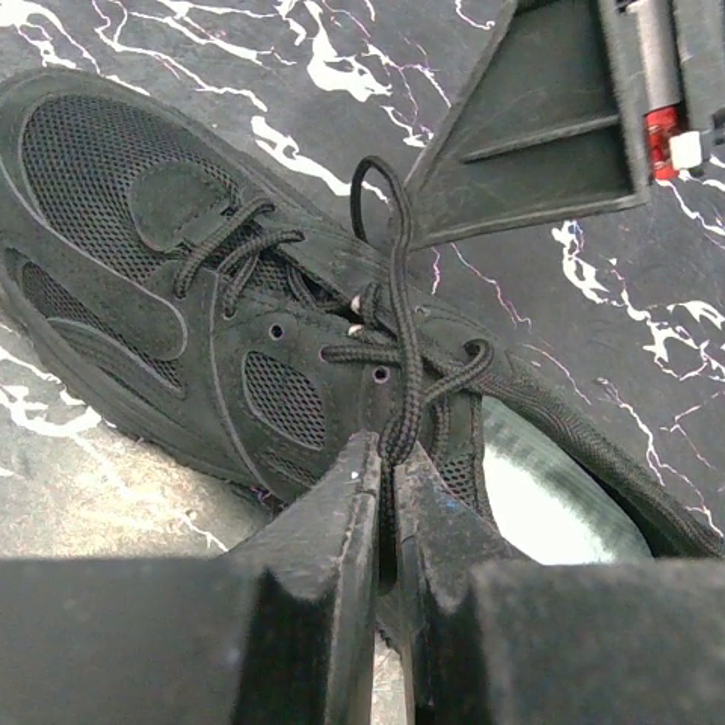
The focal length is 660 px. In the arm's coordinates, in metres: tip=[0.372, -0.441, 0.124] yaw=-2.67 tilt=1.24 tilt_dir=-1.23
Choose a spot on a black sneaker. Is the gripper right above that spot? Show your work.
Black sneaker: pixel (240, 333)
Going straight down, the gripper lands at: (291, 504)
Gap right in the image ≈ -0.031 m
Gap up in the image ≈ 0.033 m
Image right, in the arm's axes = (cos(yaw), sin(yaw)) = (cos(-2.67), sin(-2.67)) = (-0.891, -0.454)
Image up, in the arm's axes = (-sin(yaw), cos(yaw)) = (0.454, -0.891)
Move = gap right × image right + gap up × image up = -0.031 × (-0.891, -0.454) + 0.033 × (0.454, -0.891) = (0.043, -0.015) m
Goal = tip + move = (0.372, -0.441) + (0.043, -0.015) = (0.415, -0.456) m
Distance to move = √(0.043² + (-0.015)²) = 0.046 m
Lined up (within 0.02 m)? 0.046 ≥ 0.02, so no
